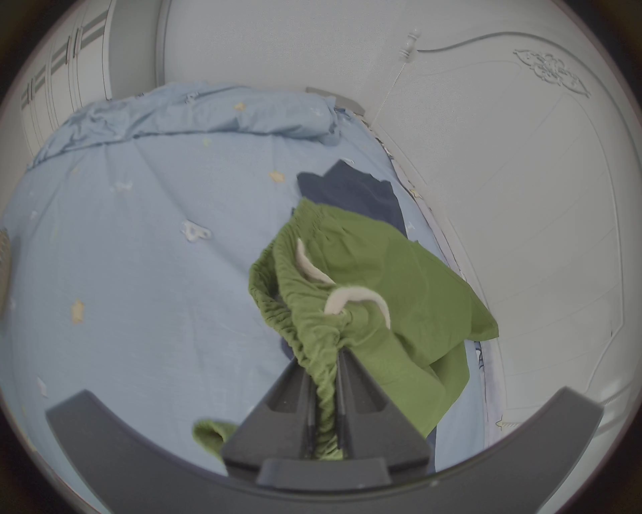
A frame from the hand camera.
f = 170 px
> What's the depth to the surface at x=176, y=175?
25.3 centimetres
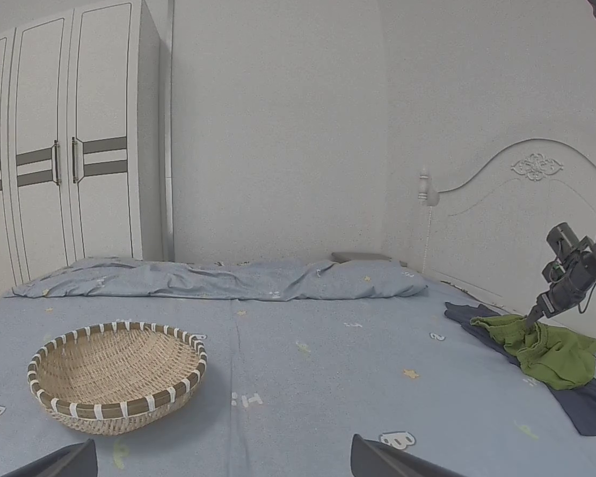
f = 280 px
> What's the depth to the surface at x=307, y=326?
69.1 centimetres
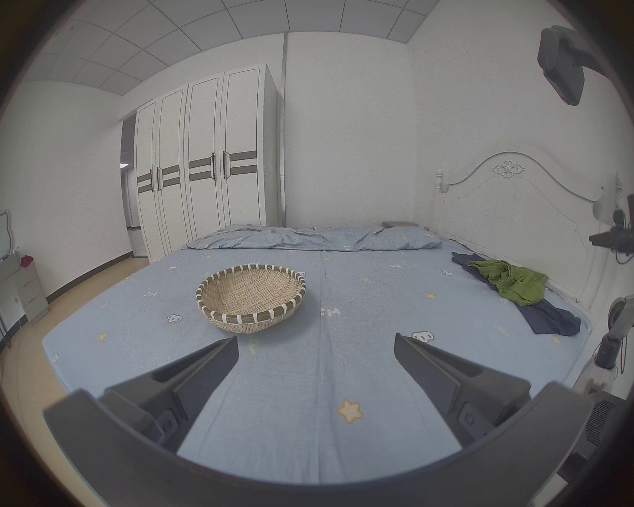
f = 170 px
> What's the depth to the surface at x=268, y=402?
20.2 centimetres
